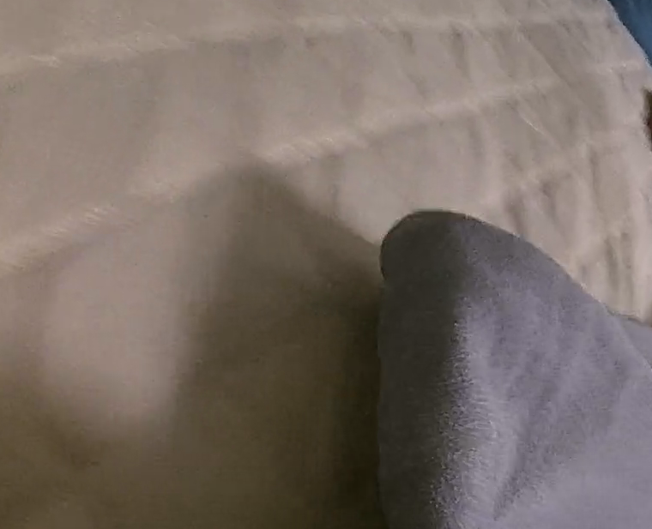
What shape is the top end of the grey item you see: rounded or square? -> Rounded
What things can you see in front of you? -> A pale quilted cover and a grey cloth-like item
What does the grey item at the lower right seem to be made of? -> It seems to be made of soft, fuzzy fabric.
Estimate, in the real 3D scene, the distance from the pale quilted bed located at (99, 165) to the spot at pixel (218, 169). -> They're about 0.03 m apart.
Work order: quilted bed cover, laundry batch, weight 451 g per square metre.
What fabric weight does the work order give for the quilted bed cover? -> 451 g per square metre
